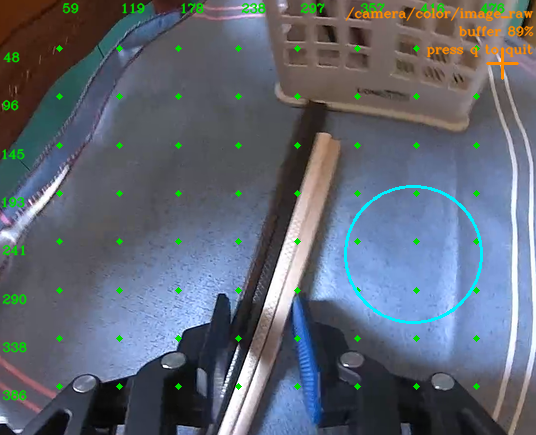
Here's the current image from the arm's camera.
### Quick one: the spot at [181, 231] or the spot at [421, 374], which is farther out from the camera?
spot at [181, 231]

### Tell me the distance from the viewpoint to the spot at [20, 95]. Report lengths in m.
0.118

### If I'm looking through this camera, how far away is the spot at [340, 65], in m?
0.147

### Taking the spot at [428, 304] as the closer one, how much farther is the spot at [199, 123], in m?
0.064

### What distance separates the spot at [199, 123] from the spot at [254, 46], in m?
0.089

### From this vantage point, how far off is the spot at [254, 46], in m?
0.212

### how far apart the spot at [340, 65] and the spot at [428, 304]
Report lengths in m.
0.129

